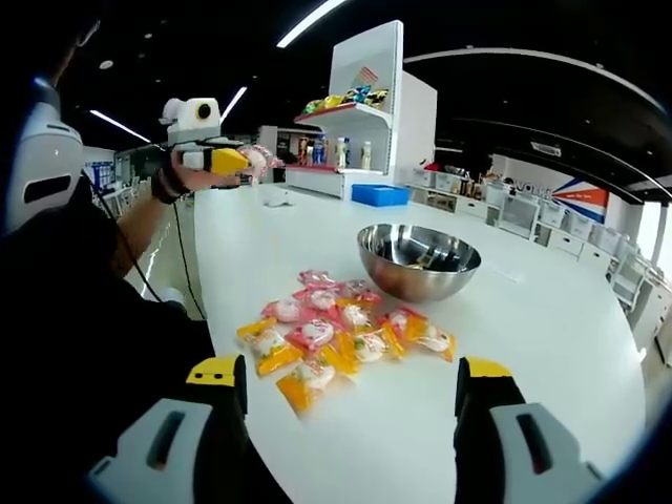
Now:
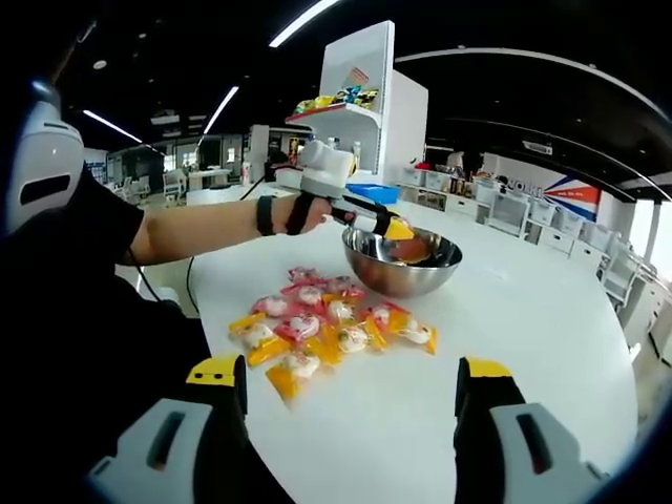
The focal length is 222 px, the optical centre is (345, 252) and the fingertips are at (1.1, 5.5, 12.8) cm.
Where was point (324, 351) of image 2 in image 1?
[339, 360]
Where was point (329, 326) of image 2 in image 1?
[344, 332]
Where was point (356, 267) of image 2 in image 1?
[371, 270]
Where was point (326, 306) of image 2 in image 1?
[340, 311]
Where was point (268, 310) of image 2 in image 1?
[279, 315]
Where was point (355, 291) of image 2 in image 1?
[370, 295]
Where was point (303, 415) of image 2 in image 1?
[317, 428]
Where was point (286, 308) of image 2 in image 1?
[298, 313]
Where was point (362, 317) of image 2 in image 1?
[379, 324]
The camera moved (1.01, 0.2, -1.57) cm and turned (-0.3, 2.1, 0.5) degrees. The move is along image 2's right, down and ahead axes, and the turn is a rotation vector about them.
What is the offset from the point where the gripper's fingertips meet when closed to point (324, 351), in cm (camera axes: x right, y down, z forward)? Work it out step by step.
Match in image 1: (339, 360)
Lens distortion: small
Corrected for the turn = (339, 360) rotated by (0.3, -2.1, -0.5) degrees = (332, 359)
Disparity in x = 332 - 324 = 8 px, too small to triangulate
Depth ~ 22.8 cm
Right of the camera ~ -2.4 cm
Down from the camera ~ 10.9 cm
From the fingertips = (right, down, depth) - fingertips = (-2.4, 10.9, 22.8) - (1.1, 5.5, 12.8) = (-3.5, 5.4, 10.0) cm
If I closed now, would that point be between the fingertips? no
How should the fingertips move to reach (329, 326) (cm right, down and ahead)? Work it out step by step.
Match in image 1: (344, 332)
Lens distortion: small
Corrected for the turn = (344, 332) rotated by (0.3, -2.1, -0.5) degrees = (337, 331)
Disparity in x = 337 - 329 = 8 px, too small to triangulate
Depth ~ 26.5 cm
Right of the camera ~ -2.1 cm
Down from the camera ~ 9.1 cm
From the fingertips = (right, down, depth) - fingertips = (-2.1, 9.1, 26.5) - (1.1, 5.5, 12.8) = (-3.2, 3.6, 13.7) cm
If I closed now, would that point be between the fingertips? no
